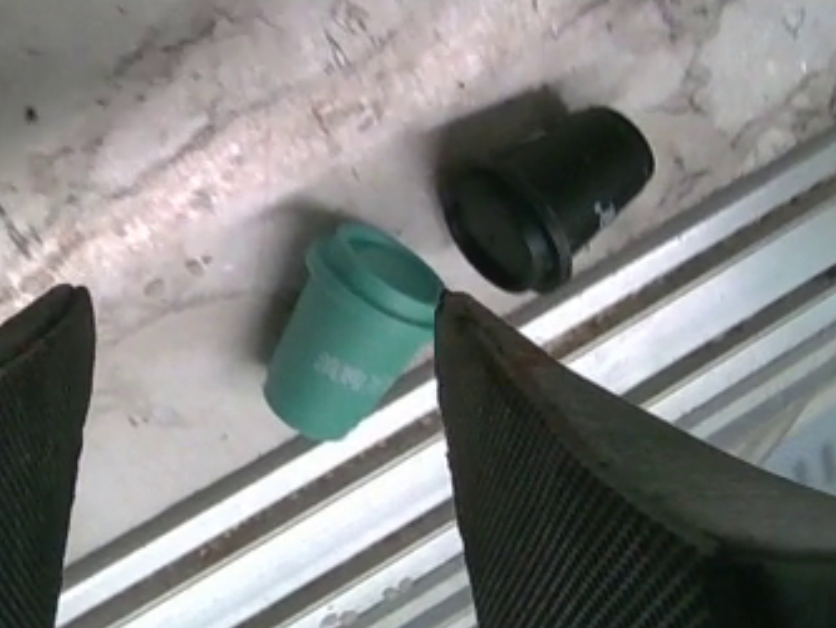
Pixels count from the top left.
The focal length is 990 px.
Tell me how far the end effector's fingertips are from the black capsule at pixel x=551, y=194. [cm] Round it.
Around 10 cm, I'd say.

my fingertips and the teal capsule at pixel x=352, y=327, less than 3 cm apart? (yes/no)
No.

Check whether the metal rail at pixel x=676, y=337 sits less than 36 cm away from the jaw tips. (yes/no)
Yes.

